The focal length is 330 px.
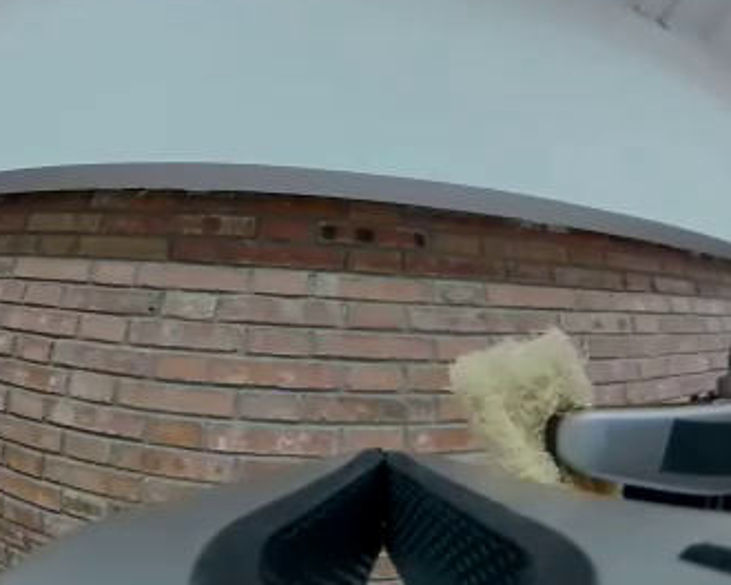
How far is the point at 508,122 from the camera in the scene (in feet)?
2.16

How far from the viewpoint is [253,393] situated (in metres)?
0.58

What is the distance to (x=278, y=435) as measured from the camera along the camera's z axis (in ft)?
1.84

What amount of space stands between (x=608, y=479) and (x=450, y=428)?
54.5 centimetres

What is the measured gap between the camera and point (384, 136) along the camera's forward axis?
600 mm

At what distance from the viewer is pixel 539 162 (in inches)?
24.99

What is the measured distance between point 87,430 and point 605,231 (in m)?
1.22

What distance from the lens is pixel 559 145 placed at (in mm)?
662

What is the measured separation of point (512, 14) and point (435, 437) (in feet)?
4.05

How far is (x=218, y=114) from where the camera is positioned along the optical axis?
1.889 feet

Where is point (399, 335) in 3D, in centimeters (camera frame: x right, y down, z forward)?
(6.6, 8.4, 64.1)

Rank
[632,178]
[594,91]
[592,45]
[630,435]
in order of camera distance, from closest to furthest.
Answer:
[630,435], [632,178], [594,91], [592,45]

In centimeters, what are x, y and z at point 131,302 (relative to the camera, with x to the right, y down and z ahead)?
(-46.6, 2.1, 59.7)

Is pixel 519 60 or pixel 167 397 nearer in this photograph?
pixel 167 397

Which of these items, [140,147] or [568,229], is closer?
[140,147]

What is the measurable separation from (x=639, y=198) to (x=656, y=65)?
3.010ft

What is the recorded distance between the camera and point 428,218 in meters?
0.72

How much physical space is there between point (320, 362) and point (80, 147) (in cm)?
64.4

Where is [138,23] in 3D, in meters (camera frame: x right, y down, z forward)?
(-0.605, -0.706, 0.644)

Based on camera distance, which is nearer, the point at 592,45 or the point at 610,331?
the point at 610,331

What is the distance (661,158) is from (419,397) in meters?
0.95

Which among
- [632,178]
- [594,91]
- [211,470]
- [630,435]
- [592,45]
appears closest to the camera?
[630,435]

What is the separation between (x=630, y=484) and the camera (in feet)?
0.30
